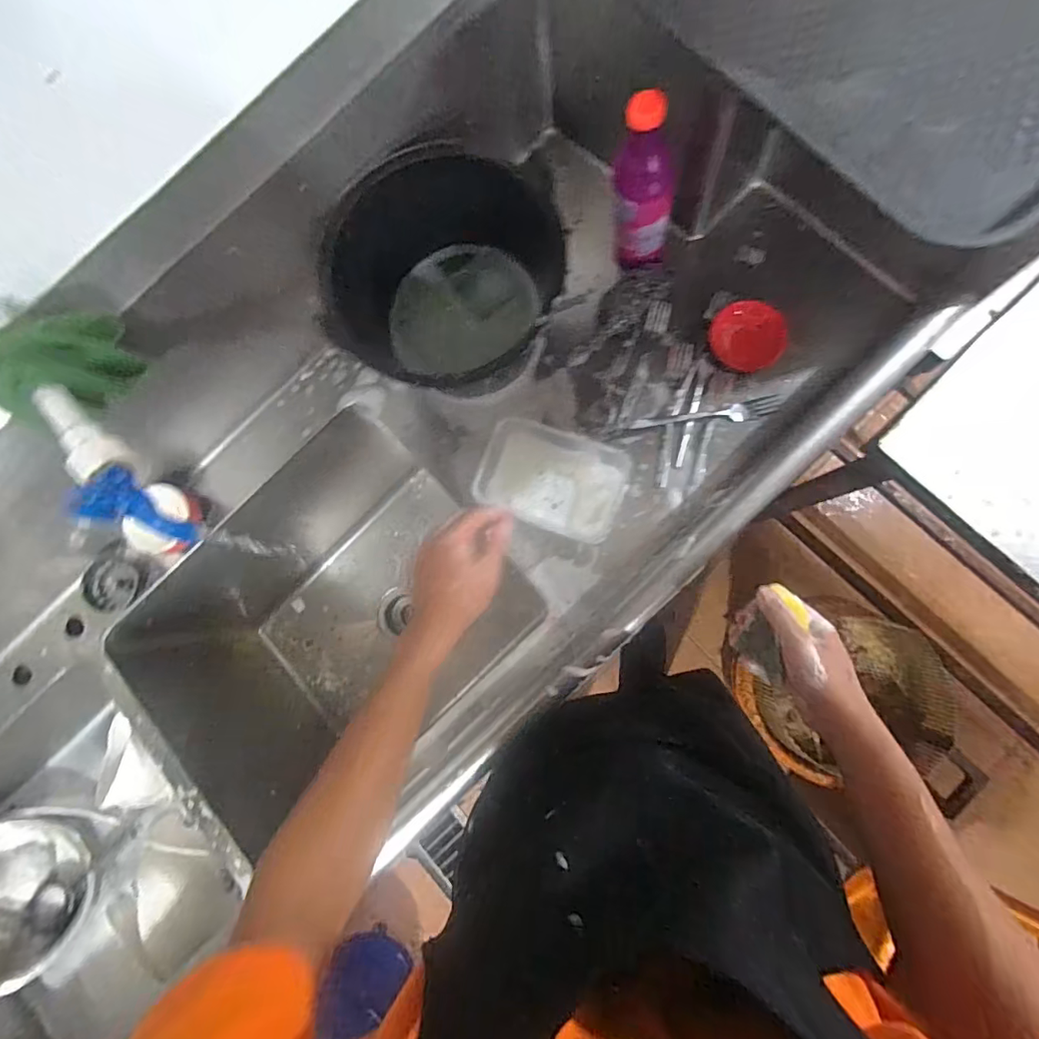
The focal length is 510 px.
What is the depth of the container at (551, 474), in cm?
63.9
